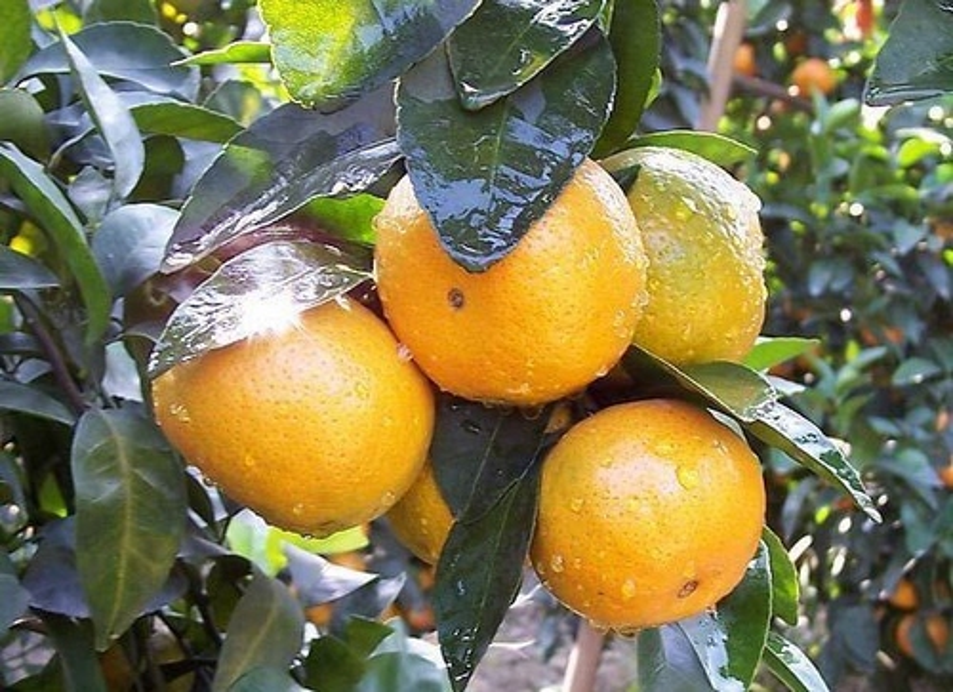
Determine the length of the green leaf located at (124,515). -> Approximately 7.0 centimeters.
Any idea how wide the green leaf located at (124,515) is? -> It measures about 3.3 centimeters.
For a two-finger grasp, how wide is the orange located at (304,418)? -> I'd estimate 7.3 centimeters.
